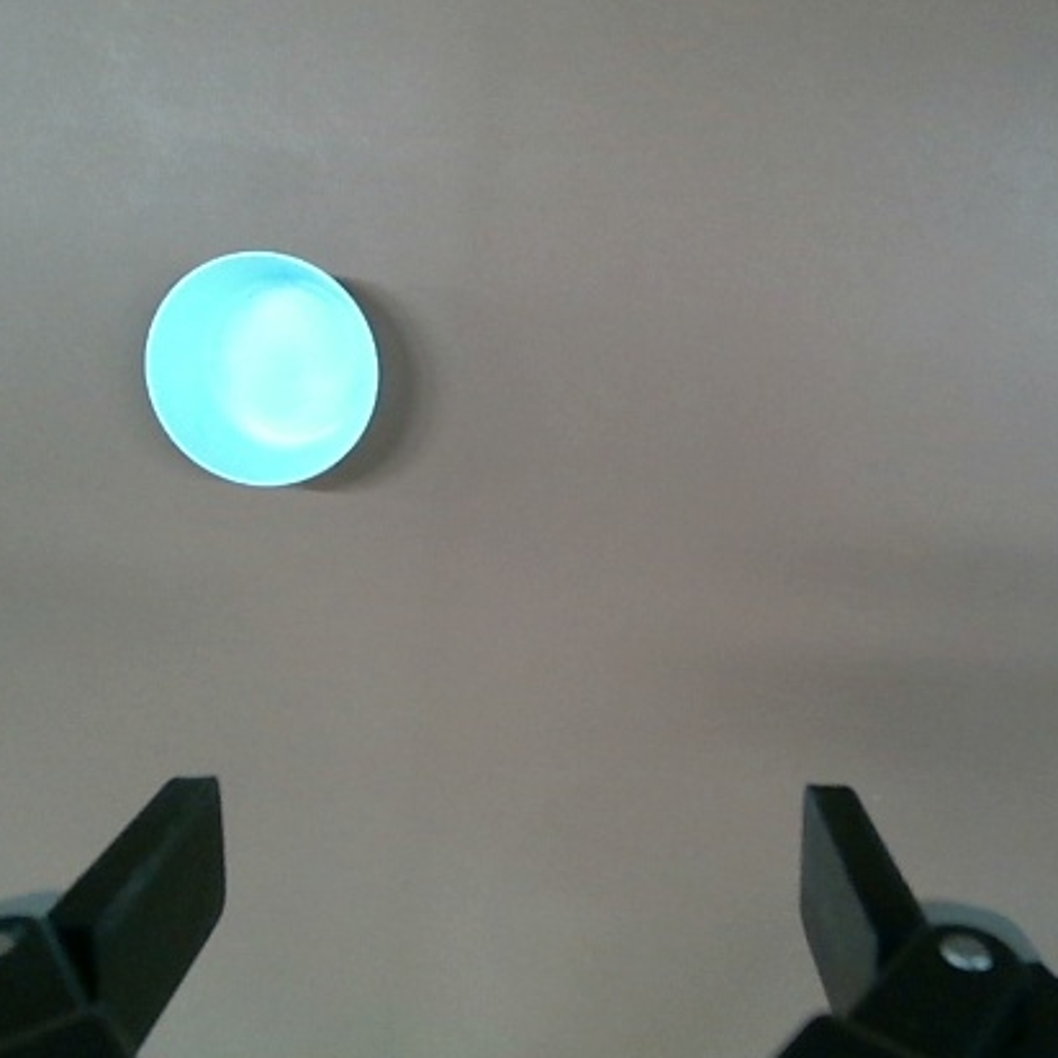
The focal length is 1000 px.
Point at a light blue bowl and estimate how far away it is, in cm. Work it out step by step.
Location: (263, 371)
Opposite edges: (260, 252), (260, 484)
Size in the image = 484 - 252 = 232 px
Real size: about 12.0 cm
Distance = focal length * real size / size in the image = 1000 * 12.0 / 232 = 51.7 cm
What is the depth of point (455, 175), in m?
0.531
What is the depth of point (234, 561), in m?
0.563
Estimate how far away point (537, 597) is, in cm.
56.4
